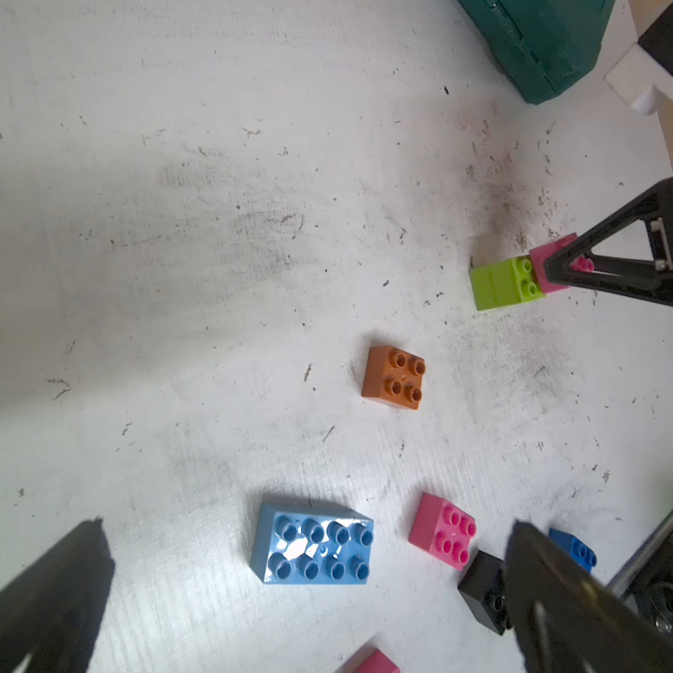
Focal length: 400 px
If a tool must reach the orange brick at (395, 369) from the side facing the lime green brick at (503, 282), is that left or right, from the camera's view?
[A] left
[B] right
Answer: B
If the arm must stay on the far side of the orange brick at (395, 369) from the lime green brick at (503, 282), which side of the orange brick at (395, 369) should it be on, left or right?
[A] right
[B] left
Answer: B
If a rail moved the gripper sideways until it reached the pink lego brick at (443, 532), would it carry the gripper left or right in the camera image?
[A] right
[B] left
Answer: A
